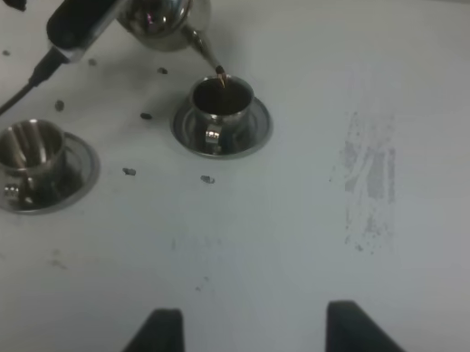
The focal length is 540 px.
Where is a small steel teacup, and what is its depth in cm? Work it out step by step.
Location: (28, 149)
Endpoints: (21, 121), (42, 196)
Apparent size = √((42 - 21)² + (196 - 121)²) = 78 px
Physical size ≈ 6.8 cm
Depth = focal length · physical size / apparent size = 540 · 6.8 / 78 = 47.1 cm
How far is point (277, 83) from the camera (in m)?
0.57
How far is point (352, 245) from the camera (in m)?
0.44
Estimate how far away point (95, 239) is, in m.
0.44
